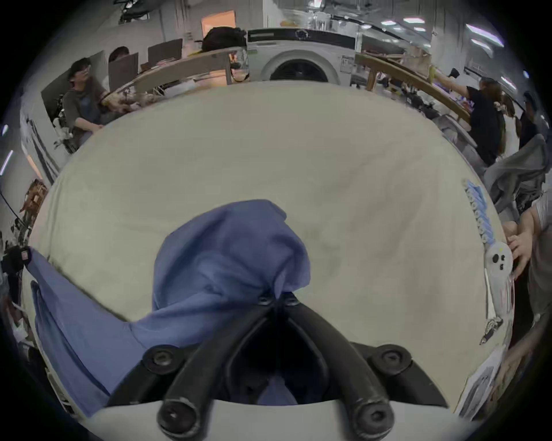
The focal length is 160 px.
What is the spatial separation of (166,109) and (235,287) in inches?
23.83

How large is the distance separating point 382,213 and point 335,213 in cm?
5.5

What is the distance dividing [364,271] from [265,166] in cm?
15.0

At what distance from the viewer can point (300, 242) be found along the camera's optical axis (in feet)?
0.38

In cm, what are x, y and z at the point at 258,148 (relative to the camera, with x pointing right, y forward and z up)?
(-2.3, 20.3, 9.6)

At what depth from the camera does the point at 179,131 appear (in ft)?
0.84

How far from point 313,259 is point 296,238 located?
0.03 metres

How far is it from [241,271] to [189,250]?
4.3cm

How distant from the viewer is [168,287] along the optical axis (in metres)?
0.10

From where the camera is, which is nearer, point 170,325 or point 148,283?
point 170,325

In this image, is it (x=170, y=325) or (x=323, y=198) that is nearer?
(x=170, y=325)

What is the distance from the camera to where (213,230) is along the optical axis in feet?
0.38

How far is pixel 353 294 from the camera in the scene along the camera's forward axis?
110 mm

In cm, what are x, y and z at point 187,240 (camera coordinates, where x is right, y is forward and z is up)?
(-6.7, 11.1, -1.5)

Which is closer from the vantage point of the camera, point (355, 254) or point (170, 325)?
point (170, 325)

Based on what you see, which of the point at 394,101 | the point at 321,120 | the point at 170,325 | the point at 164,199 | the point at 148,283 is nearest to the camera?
the point at 170,325

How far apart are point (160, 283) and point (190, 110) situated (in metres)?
0.43

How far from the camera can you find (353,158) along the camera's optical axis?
0.634 feet

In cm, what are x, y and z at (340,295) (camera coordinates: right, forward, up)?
(4.9, 11.0, -5.7)

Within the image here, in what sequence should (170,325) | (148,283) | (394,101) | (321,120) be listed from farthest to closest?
(394,101)
(321,120)
(148,283)
(170,325)

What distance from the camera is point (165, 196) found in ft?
0.54

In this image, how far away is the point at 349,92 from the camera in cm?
41.4

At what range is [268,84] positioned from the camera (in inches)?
17.56
